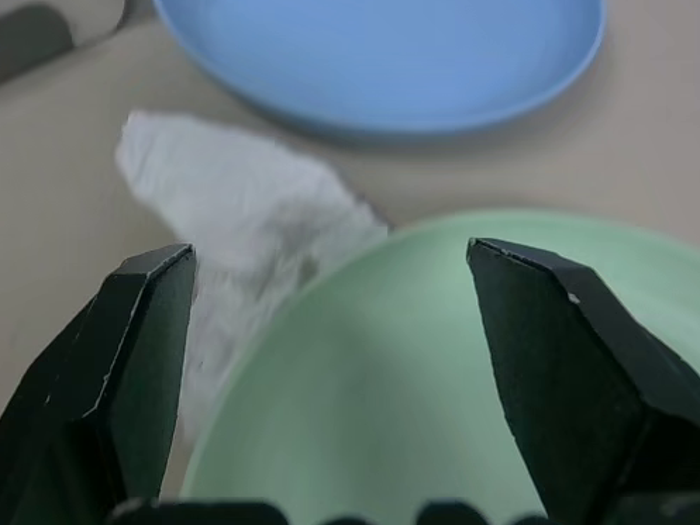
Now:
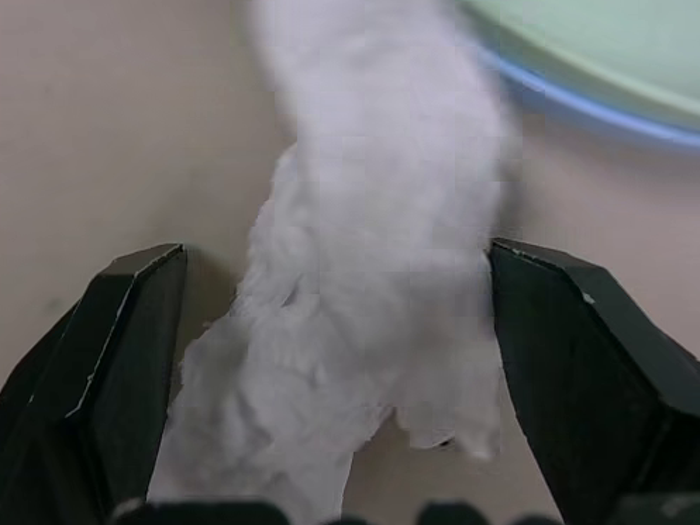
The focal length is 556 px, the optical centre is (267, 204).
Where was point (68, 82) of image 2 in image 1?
[78, 191]
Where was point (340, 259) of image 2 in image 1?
[248, 220]
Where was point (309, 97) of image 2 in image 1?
[210, 149]
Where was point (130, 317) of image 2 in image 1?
on the gripper
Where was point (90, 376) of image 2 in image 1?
on the gripper
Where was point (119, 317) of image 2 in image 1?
on the gripper
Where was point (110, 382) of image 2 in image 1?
on the gripper
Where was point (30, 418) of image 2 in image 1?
on the gripper
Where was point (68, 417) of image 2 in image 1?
on the gripper
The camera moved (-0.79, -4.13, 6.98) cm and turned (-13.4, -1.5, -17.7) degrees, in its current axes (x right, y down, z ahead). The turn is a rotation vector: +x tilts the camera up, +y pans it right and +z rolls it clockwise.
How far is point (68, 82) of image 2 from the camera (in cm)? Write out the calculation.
In image 1: (78, 191)
Lens distortion: small
With the camera's turn undone = (78, 191) rotated by (13.4, 1.5, 17.7) degrees = (120, 3)
Disparity in y = 3 − 82 = -79 px
Pixels from centre = 3 − 204 = -201 px
Depth = (focal length × move down − pixels from centre × move ahead) / disparity = (556 × (-4.13) − (-201) × 6.98) / (-79) = (-2296.28 − (-1402.98)) / (-79) = -893.3 / (-79) = 11.3 cm
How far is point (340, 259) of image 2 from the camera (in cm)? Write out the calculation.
In image 1: (248, 220)
Lens distortion: small
With the camera's turn undone = (248, 220) rotated by (13.4, 1.5, 17.7) degrees = (278, 86)
Disparity in y = 86 − 259 = -173 px
Pixels from centre = 86 − 204 = -118 px
Depth = (focal length × move down − pixels from centre × move ahead) / disparity = (556 × (-4.13) − (-118) × 6.98) / (-173) = (-2296.28 − (-823.64)) / (-173) = -1472.64 / (-173) = 8.5 cm
